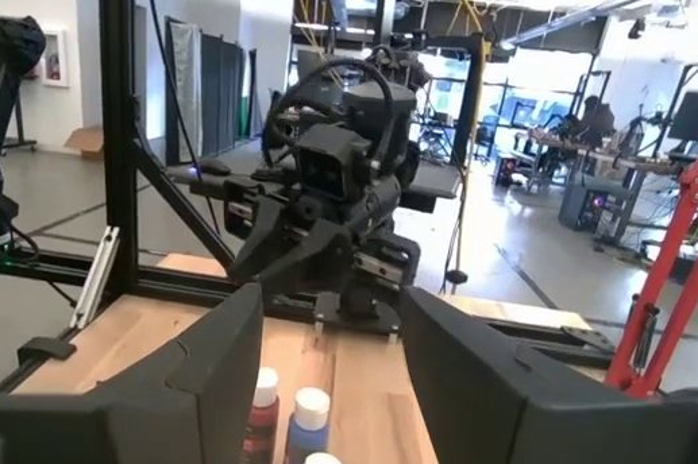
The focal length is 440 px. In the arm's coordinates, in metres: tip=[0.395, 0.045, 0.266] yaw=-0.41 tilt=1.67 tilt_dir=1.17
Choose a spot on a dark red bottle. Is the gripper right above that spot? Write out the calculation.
Dark red bottle: at (259, 444)
Going straight down, the gripper lands: below the image
Gap right in the image ≈ -0.017 m
Gap up in the image ≈ 0.215 m
Image right, in the arm's axes = (cos(yaw), sin(yaw)) = (cos(-0.41), sin(-0.41)) = (0.917, -0.399)
Image up, in the arm's axes = (-sin(yaw), cos(yaw)) = (0.399, 0.917)
Move = gap right * image right + gap up * image up = -0.017 * (0.917, -0.399) + 0.215 * (0.399, 0.917) = (0.070, 0.204) m
Goal = tip + move = (0.395, 0.045) + (0.070, 0.204) = (0.465, 0.249) m
Length of the move = sqrt(0.070^2 + 0.204^2) = 0.216 m
Lined up (within 0.02 m)? 0.216 >= 0.02, so no
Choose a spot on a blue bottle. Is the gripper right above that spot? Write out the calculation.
Blue bottle: at (309, 417)
Going straight down, the gripper lands: below the image
Gap right in the image ≈ 0.019 m
Gap up in the image ≈ 0.189 m
Image right, in the arm's axes = (cos(yaw), sin(yaw)) = (cos(-0.41), sin(-0.41)) = (0.917, -0.399)
Image up, in the arm's axes = (-sin(yaw), cos(yaw)) = (0.399, 0.917)
Move = gap right * image right + gap up * image up = 0.019 * (0.917, -0.399) + 0.189 * (0.399, 0.917) = (0.093, 0.166) m
Goal = tip + move = (0.395, 0.045) + (0.093, 0.166) = (0.488, 0.211) m
Length of the move = sqrt(0.093^2 + 0.166^2) = 0.190 m
Lined up (within 0.02 m)? 0.190 >= 0.02, so no
